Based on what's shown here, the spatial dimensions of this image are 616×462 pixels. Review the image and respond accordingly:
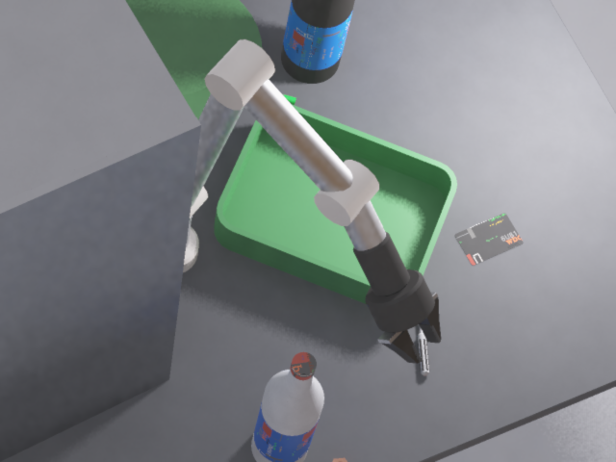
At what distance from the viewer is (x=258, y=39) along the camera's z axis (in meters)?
2.76

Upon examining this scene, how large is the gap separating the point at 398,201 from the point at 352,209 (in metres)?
0.48

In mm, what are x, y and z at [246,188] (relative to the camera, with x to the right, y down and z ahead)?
(-87, -61, 2665)

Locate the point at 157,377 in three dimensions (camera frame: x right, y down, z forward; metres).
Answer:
(-0.201, 0.196, 2.496)

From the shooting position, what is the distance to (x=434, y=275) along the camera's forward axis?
103.99 inches

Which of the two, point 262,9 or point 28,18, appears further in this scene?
point 262,9

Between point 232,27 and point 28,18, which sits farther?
point 232,27

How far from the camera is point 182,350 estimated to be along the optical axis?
2549 millimetres

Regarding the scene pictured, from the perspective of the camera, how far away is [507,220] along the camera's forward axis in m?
2.69

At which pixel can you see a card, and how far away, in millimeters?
(488, 239), 2675 millimeters

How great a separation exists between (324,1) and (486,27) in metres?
0.37

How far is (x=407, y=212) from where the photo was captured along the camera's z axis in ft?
8.78

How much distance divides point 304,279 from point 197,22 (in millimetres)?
439

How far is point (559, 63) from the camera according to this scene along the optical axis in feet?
9.25

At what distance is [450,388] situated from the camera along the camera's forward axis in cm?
257.0

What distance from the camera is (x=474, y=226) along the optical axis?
268.1 centimetres

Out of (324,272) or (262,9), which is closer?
(324,272)

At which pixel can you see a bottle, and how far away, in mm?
(289, 413), 2309 mm

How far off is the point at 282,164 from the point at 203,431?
1.386 ft
